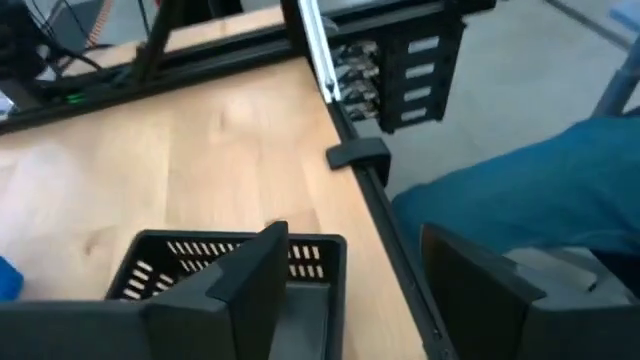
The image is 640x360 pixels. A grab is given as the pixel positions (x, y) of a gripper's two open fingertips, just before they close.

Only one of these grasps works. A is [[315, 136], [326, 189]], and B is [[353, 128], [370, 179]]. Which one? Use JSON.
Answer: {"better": "B", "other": "slips"}

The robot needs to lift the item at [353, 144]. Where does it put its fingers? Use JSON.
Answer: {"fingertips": [[350, 137], [363, 170]]}

